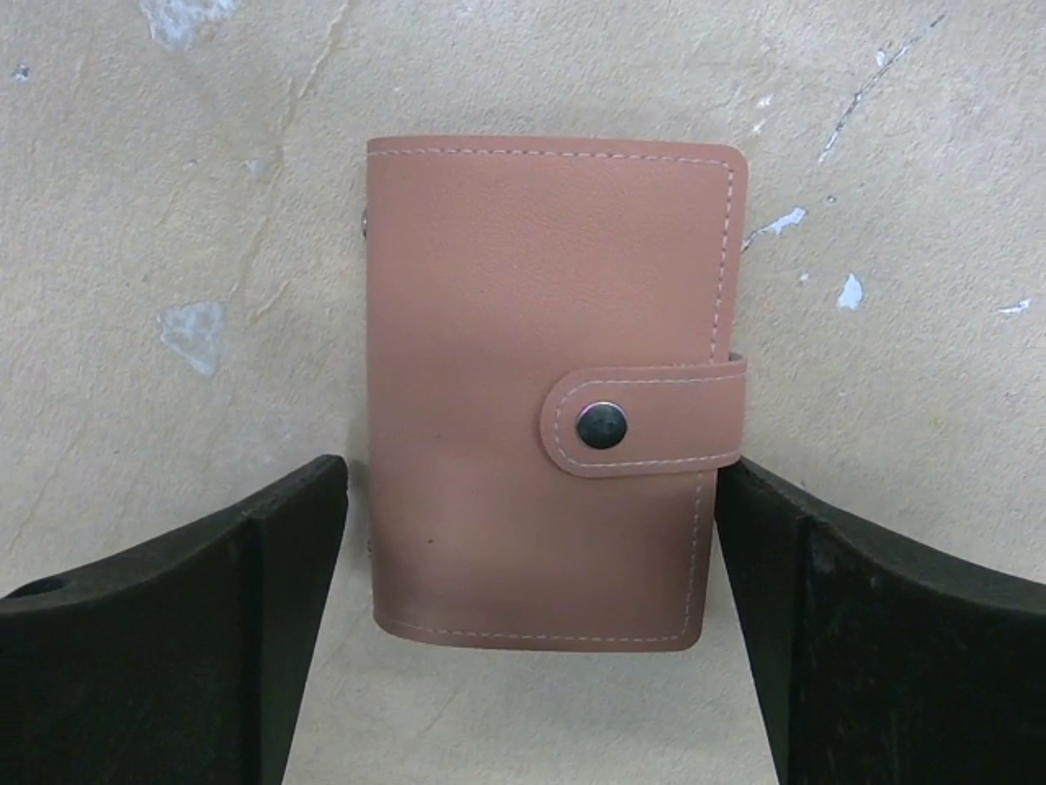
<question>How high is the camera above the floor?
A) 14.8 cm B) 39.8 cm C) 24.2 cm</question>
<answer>A</answer>
